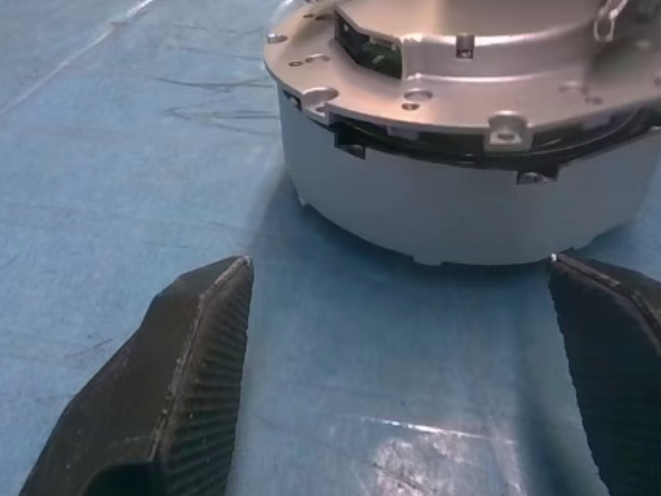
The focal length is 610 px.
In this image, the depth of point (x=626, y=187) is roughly 12 cm.
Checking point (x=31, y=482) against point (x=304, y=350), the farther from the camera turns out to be point (x=304, y=350).
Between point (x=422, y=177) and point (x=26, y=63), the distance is 18 cm.
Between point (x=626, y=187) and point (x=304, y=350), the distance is 8 cm.
